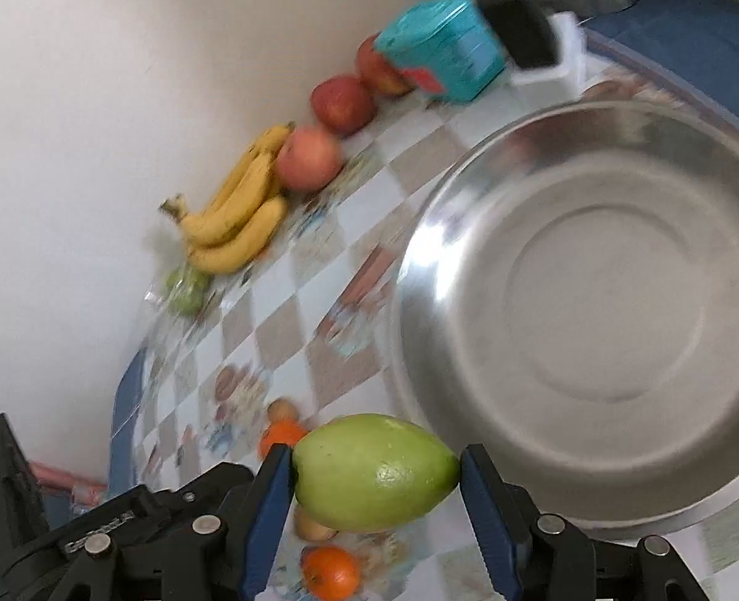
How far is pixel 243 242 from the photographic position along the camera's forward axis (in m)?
0.431

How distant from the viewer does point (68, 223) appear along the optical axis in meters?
0.485

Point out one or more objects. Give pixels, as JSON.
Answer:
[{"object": "white wall", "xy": [37, 147]}]

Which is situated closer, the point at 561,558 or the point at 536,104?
the point at 561,558

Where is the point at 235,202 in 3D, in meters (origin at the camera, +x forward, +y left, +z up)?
(0.411, 0.153, 0.117)

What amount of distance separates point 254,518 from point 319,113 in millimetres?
420

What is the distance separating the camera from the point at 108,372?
75.8 centimetres

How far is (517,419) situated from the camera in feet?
0.574

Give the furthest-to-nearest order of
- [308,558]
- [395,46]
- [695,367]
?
[395,46], [308,558], [695,367]

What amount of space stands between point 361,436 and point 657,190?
0.208 m

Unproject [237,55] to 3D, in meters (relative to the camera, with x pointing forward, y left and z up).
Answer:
(0.392, 0.167, 0.321)

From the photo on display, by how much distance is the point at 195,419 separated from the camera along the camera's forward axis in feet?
1.343

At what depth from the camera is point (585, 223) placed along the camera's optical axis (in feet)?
0.632

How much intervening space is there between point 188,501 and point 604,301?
0.229 meters

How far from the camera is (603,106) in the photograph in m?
0.174

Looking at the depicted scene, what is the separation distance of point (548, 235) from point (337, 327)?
17.0 cm

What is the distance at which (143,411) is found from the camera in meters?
0.544

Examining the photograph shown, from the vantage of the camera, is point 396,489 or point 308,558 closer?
point 396,489
